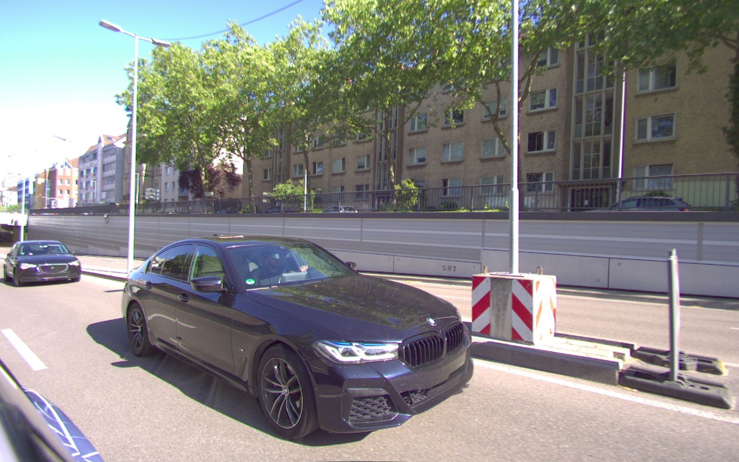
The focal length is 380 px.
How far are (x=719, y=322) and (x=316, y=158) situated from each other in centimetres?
3716

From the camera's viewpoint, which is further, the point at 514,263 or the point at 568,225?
the point at 514,263

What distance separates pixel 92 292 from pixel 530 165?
2533cm

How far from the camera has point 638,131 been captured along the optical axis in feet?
73.6

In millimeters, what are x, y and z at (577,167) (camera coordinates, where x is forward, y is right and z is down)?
(25719, 14325, -4033)

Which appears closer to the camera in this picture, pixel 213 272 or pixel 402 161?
pixel 213 272

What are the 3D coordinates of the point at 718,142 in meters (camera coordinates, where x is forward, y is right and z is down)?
(20.04, 18.53, -4.41)

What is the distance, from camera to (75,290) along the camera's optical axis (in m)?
11.1

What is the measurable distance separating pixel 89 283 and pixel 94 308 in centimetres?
596

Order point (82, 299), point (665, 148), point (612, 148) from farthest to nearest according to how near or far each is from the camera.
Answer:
point (612, 148)
point (665, 148)
point (82, 299)

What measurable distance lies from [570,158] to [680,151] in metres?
5.44

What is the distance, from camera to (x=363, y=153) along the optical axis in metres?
36.7

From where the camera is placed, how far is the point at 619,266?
11.2m

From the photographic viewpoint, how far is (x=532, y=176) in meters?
29.4

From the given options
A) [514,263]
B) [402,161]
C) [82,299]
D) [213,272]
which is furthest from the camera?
[402,161]

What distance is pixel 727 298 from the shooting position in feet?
31.9

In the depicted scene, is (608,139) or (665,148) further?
(608,139)

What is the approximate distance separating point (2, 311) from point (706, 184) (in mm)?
28733

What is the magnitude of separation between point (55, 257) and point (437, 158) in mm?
25438

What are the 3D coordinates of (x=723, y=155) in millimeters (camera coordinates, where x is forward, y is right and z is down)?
(19898, 18637, -3736)

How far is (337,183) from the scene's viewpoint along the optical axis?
128ft

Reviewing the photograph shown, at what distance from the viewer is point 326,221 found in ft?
64.1

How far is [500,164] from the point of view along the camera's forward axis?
27.7 meters
